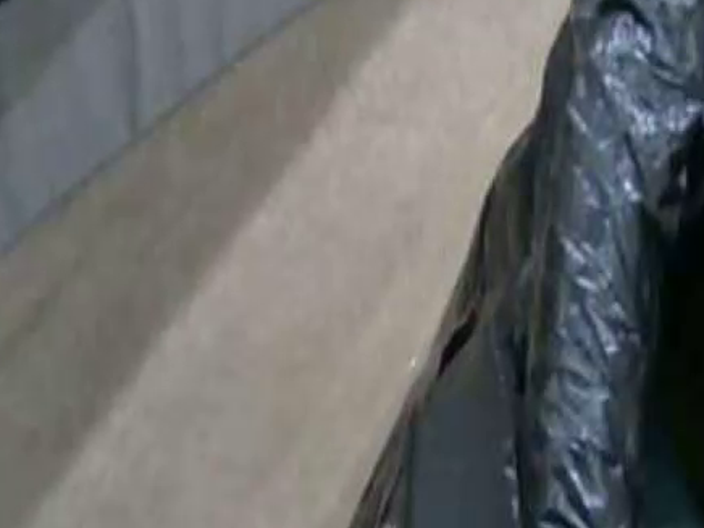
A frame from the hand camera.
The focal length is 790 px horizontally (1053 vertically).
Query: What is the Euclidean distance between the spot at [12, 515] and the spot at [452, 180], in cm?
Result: 35.2 centimeters
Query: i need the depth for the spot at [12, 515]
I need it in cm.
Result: 47.4 centimeters
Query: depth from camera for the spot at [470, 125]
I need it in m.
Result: 0.651 meters
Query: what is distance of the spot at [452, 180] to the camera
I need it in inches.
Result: 24.5 inches
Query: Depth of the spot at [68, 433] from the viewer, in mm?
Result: 501 millimeters
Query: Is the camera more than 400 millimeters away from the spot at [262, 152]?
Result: yes
